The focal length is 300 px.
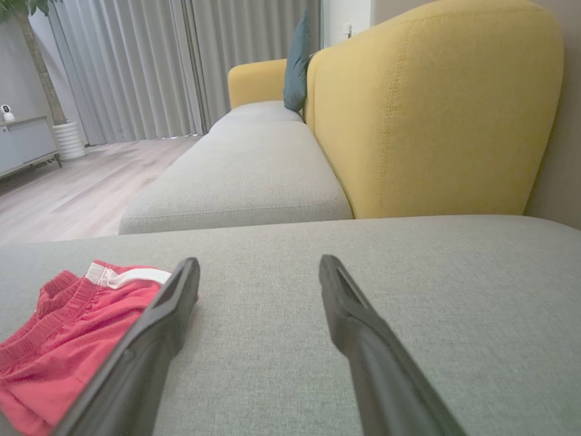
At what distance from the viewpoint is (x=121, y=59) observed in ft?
11.084

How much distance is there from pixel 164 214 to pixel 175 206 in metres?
0.032

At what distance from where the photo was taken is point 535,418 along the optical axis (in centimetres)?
20.2

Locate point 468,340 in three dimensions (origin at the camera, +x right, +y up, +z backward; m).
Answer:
(0.150, -0.104, -0.261)

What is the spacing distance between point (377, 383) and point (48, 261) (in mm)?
534

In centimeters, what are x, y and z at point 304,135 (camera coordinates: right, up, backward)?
(5.4, 33.5, -126.0)

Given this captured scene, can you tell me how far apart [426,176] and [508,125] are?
0.471 feet

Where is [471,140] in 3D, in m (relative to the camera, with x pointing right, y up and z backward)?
(0.306, 0.130, -0.550)

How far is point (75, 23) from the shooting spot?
3.195m

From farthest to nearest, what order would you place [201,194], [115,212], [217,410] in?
[115,212]
[201,194]
[217,410]

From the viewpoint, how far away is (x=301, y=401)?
0.699 feet

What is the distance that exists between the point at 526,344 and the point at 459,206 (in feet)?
1.272

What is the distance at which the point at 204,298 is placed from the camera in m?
0.313

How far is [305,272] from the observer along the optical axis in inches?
13.78

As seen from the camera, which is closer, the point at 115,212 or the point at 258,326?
the point at 258,326

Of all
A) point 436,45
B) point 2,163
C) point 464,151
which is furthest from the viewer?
point 2,163

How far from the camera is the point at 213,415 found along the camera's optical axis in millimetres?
204

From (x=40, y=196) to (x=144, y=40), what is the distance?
90.43 inches

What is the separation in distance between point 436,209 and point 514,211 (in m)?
0.157

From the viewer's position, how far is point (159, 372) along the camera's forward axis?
69mm

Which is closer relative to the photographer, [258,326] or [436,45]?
[258,326]

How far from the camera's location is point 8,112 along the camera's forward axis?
7.973 ft

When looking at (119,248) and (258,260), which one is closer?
(258,260)
